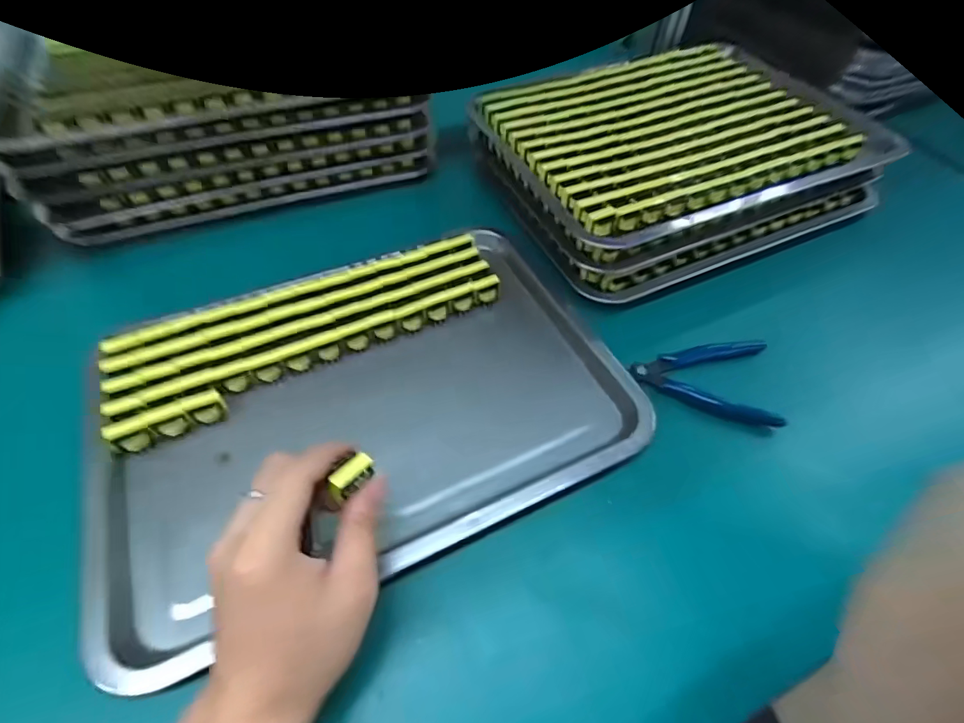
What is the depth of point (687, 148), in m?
0.491
